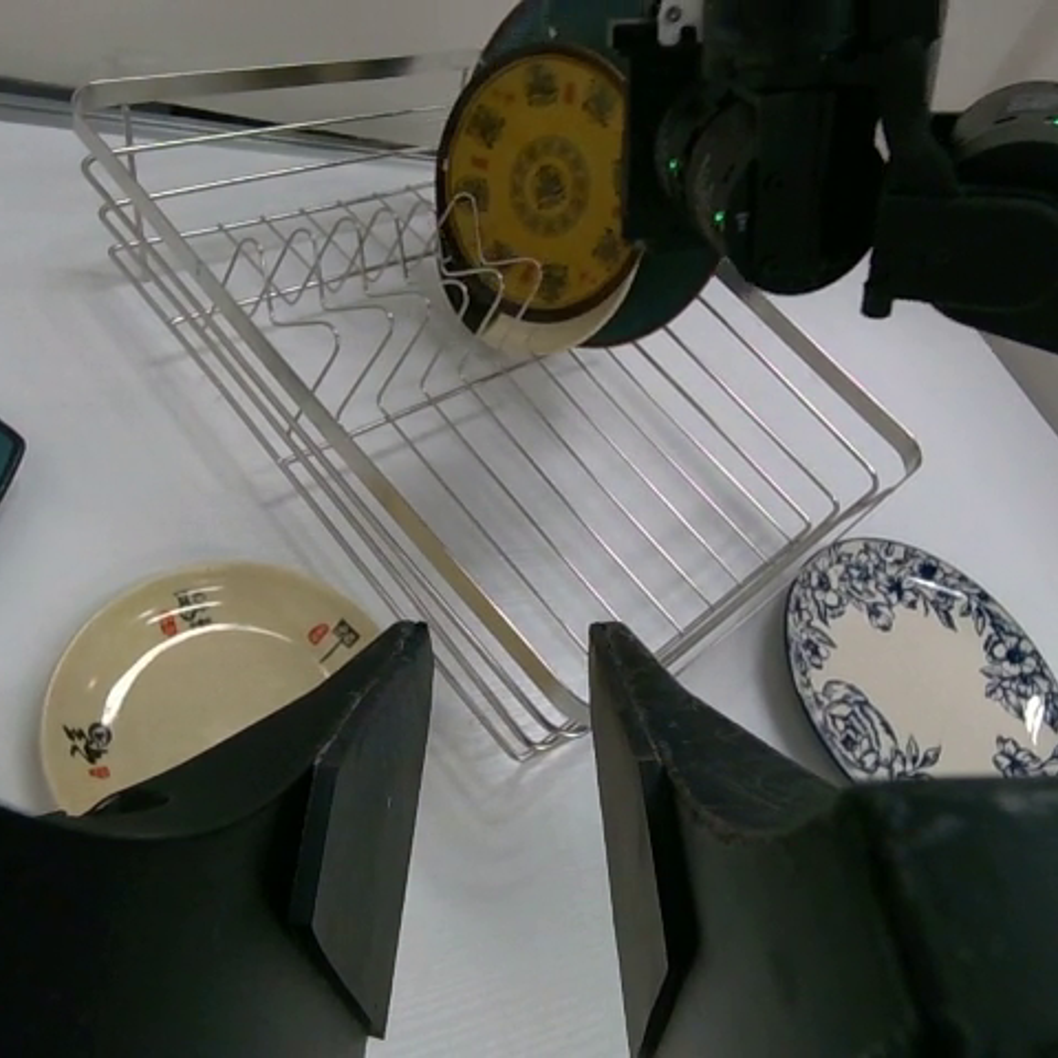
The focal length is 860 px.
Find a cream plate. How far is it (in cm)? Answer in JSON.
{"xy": [208, 649], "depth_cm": 38.9}
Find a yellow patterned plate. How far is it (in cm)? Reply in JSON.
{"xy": [530, 144], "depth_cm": 48.8}
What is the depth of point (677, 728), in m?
0.09
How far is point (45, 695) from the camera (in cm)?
34.6
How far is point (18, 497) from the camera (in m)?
0.40
